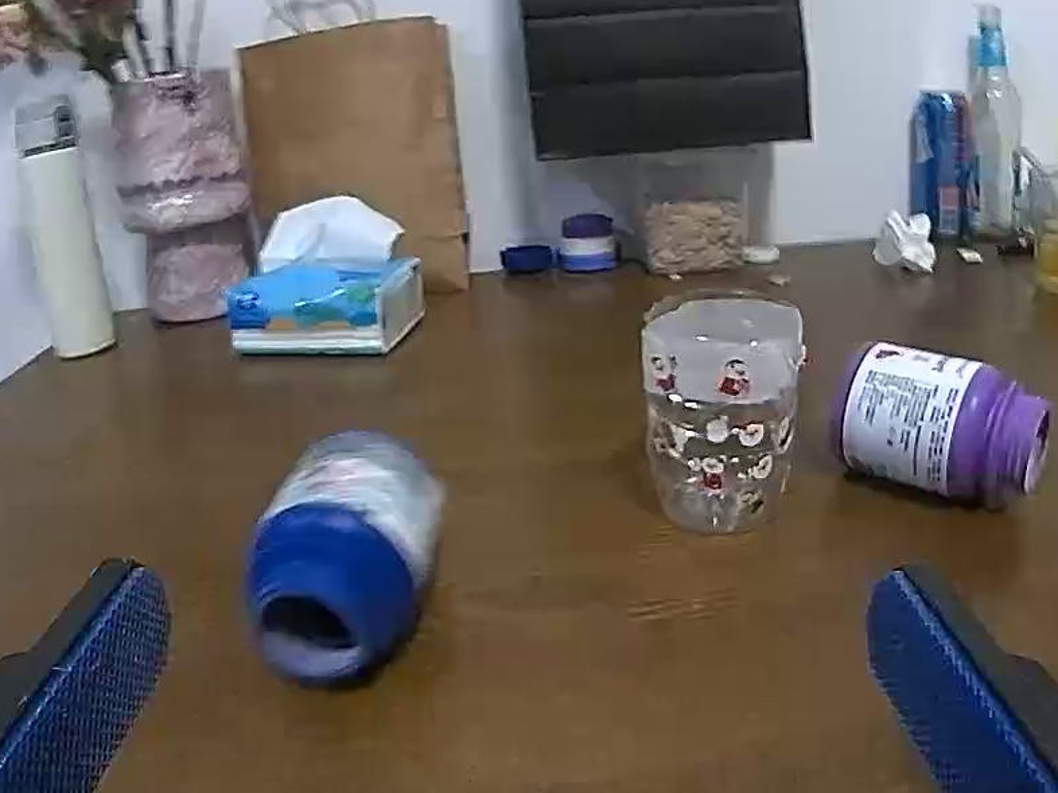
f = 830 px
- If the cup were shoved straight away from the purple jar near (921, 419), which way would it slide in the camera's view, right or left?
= left
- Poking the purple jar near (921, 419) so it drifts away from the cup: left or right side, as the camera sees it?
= left
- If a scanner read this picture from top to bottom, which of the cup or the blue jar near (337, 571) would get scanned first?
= the cup
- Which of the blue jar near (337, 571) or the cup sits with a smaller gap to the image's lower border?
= the blue jar
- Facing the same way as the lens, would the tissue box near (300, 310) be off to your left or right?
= left
